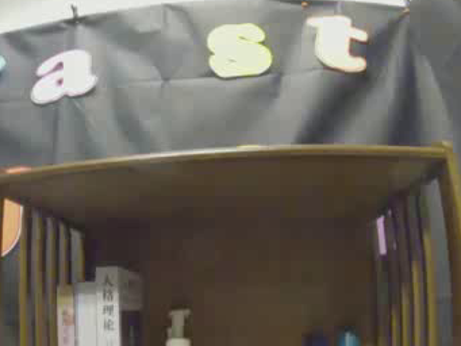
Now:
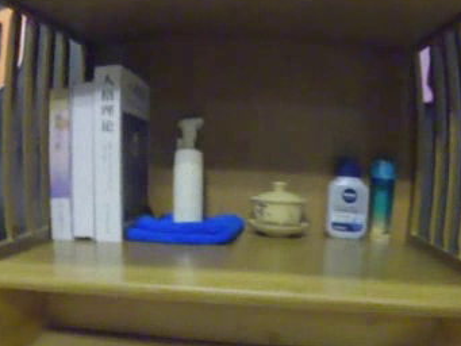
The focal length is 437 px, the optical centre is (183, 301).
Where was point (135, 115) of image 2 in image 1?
[131, 309]
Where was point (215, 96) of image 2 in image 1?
[199, 279]
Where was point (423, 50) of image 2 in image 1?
[379, 219]
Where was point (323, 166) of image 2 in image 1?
[296, 343]
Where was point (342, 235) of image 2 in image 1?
out of view
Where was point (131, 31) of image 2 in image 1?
[122, 222]
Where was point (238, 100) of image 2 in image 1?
[218, 285]
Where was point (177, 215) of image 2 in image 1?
out of view
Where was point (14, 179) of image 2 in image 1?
out of view
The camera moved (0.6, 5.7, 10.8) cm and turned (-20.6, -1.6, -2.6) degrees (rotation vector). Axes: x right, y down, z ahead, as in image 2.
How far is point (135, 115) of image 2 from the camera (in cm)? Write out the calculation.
Same point in image 1: (131, 309)
Lens distortion: too large to triangulate
Depth by eye ~ 56.6 cm
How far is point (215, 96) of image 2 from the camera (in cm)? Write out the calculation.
Same point in image 1: (199, 279)
Lens distortion: too large to triangulate
Depth by eye ~ 61.3 cm
